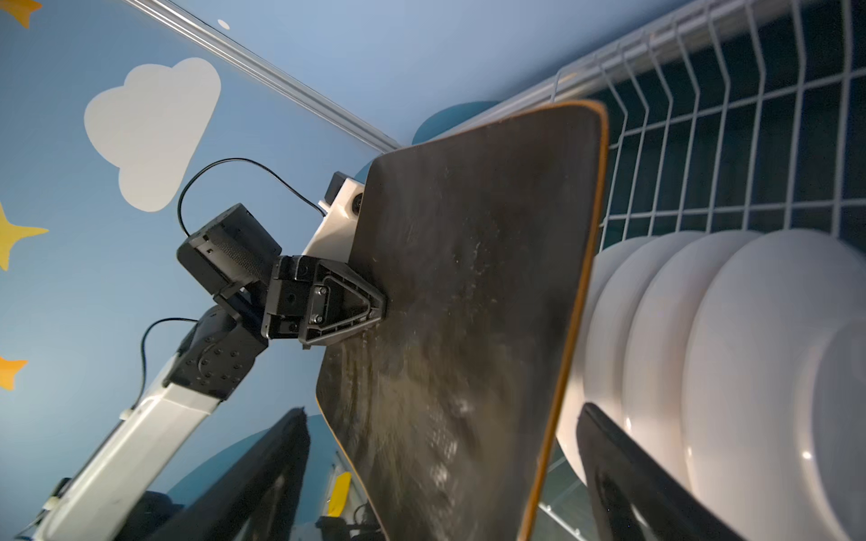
<question>Am I supposed to move up or down in my camera frame to point at the dish rack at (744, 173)?</question>
<answer>Up</answer>
<question>How far across, left or right, is the dish rack from the jaws?</question>
<answer>30.8 cm right</answer>
<question>Distance from the jaw tips to the dish rack along the approach axis?</question>
<answer>Approx. 23.1 cm</answer>
